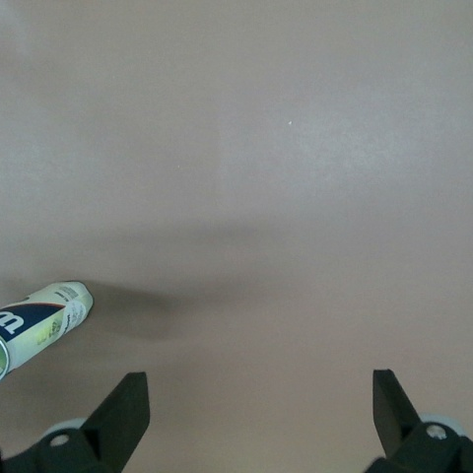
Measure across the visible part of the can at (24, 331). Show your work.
Real span ≈ 7.2 cm
Opposite edges: (12, 304), (36, 355)
Span in pixels = √((36 − 12)² + (355 − 304)²) = 56 px
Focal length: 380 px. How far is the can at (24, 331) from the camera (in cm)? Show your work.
Depth = focal length × real span ÷ span in pixels = 380 × 7.2 ÷ 56 = 48.9 cm
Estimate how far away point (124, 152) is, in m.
0.585
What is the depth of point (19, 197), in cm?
59.2
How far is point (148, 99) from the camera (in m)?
0.574
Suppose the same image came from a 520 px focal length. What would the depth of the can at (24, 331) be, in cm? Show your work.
Depth = focal length × real span ÷ span in pixels = 520 × 7.2 ÷ 56 = 66.9 cm
